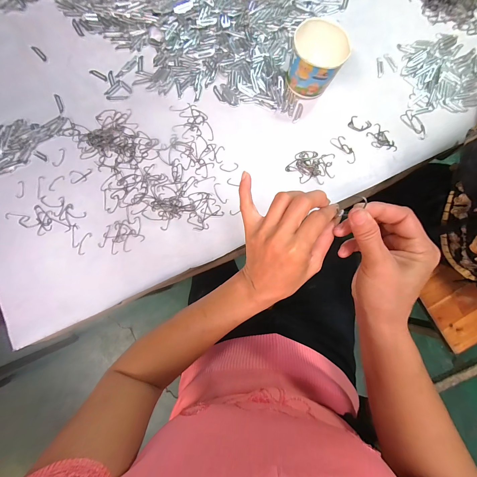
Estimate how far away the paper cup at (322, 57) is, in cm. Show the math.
Endpoints: (315, 17), (315, 97)
Actual size: about 14.1 cm
Size in the image = 97 - 17 = 80 px
Focal length: about 230 px
Depth = focal length * actual size / size in the image = 230 * 14.1 / 80 = 40.5 cm
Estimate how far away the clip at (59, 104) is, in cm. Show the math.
Endpoints: (56, 94), (62, 113)
Actual size: about 3.8 cm
Size in the image = sqrt((62 - 56)^2 + (113 - 94)^2) = 20 px
Depth = focal length * actual size / size in the image = 230 * 3.8 / 20 = 43.7 cm
